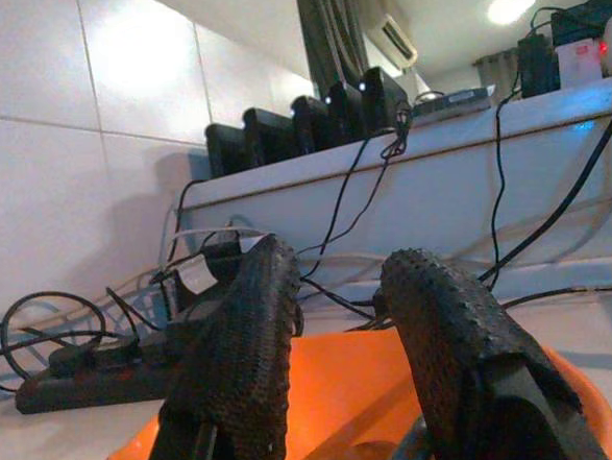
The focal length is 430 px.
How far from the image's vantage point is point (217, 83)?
0.898 metres

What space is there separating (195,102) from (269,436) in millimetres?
841

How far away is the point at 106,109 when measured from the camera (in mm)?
647

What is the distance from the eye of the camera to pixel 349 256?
1.973ft

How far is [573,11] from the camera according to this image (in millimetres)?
507

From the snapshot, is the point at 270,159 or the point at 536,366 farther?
the point at 270,159

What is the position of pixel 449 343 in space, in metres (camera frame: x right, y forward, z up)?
(0.022, 0.065, -0.018)

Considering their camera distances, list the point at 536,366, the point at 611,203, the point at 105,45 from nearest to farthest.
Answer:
the point at 536,366, the point at 611,203, the point at 105,45

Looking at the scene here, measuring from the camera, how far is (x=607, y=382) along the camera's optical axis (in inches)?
11.17

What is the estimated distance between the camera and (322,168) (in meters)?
0.606

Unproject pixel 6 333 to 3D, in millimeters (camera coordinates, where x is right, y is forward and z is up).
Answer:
(-337, 476, -116)

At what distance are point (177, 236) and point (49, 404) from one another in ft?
1.034

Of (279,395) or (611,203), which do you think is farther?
(611,203)

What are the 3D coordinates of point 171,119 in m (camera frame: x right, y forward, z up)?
(-0.243, 0.762, 0.200)

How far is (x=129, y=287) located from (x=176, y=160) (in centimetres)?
25.1

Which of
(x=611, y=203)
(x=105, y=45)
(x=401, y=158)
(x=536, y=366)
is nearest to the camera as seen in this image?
(x=536, y=366)

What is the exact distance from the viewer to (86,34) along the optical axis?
64.0 centimetres

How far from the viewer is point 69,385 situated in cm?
40.6

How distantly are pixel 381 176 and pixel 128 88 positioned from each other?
1.451 feet

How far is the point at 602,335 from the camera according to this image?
0.362 m

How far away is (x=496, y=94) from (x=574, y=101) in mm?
84

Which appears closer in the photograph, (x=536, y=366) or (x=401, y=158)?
(x=536, y=366)

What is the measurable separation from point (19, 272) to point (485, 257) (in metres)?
0.565
